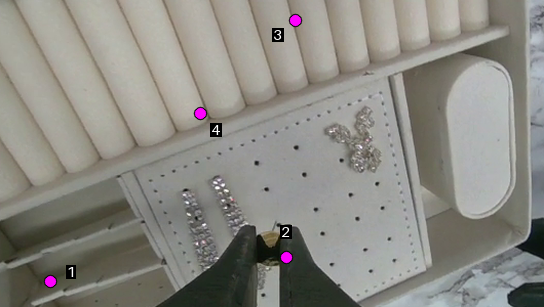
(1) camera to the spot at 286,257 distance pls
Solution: 10.9 cm
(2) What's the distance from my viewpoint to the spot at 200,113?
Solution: 16.2 cm
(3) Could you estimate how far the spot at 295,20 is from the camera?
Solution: 16.2 cm
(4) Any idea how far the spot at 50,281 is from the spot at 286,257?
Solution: 12.4 cm
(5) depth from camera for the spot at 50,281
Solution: 18.4 cm
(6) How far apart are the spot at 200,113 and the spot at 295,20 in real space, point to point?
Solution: 4.7 cm
